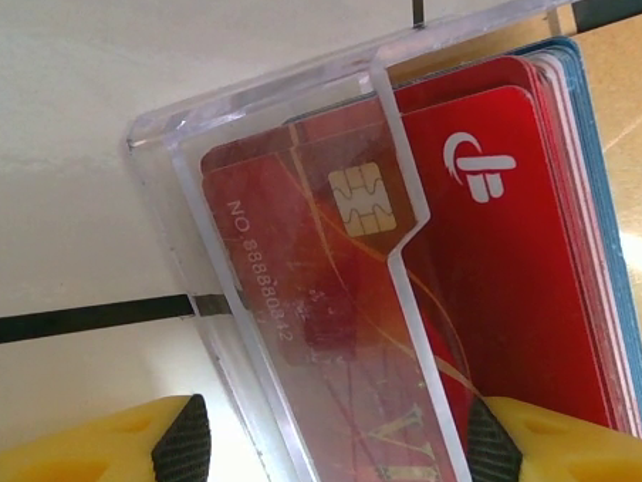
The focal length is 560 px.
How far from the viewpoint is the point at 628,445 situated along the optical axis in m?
0.072

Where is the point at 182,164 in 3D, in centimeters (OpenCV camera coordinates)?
(-2.4, -1.3, 9.7)

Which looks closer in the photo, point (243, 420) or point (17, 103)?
point (17, 103)

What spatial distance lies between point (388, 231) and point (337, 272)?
0.011 m

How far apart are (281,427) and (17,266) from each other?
2.22 inches

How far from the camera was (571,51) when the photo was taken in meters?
0.079

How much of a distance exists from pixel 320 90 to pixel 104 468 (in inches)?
2.25

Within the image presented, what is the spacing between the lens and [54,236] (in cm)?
9.1

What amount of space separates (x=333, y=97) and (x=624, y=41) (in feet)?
0.166

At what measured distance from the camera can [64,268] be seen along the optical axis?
0.302 feet

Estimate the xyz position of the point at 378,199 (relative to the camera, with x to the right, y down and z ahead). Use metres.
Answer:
(0.008, -0.006, 0.078)

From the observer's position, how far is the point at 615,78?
9.1 cm

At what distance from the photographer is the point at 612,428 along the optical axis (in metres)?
0.082

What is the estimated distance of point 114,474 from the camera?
0.220ft

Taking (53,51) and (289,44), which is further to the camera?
(289,44)

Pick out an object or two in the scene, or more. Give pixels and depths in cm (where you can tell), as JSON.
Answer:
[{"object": "clear plastic box", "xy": [249, 137]}, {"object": "credit cards", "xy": [509, 258], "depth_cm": 7.9}]

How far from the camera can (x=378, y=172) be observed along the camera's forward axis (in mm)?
77
